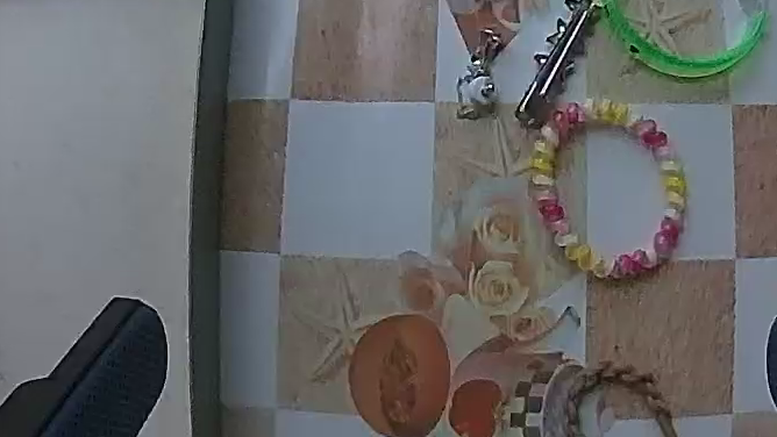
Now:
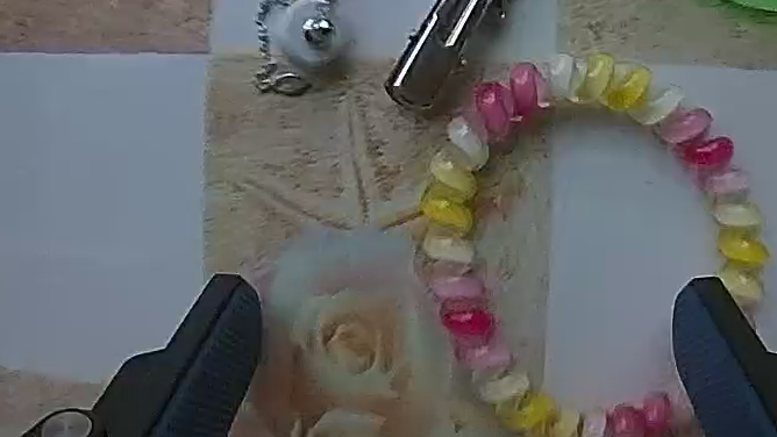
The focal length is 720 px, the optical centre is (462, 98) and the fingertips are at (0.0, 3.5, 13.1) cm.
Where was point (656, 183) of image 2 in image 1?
[632, 153]
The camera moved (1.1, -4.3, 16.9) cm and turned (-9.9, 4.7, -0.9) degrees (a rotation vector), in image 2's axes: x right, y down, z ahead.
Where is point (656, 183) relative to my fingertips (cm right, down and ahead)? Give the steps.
Match in image 1: (632, 153)
Lens distortion: small
With the camera's turn undone = (632, 153) rotated by (9.9, -4.7, 0.9) degrees = (571, 30)
Disparity in y = 30 − 183 = -153 px
Pixels from centre = 30 − 98 = -68 px
Depth = (focal length × move down − pixels from centre × move ahead) ÷ disparity = (720 × (-4.3) − (-68) × 16.9) ÷ (-153) = (-3096 − (-1149.2)) ÷ (-153) = -1946.8 ÷ (-153) = 12.7 cm
Right of the camera = (x − centre x) × depth ÷ focal length = (656 − 462) × 12.7 ÷ 720 = 3.4 cm
Down from the camera = (y − centre y) × depth ÷ focal length = (183 − 98) × 12.7 ÷ 720 = 1.5 cm
Offset = (right, down, depth) − fingertips = (3.4, 1.5, 12.7) − (0.0, 3.5, 13.1) = (3.4, -2.0, -0.4) cm
Is that point where the fingertips would close? no
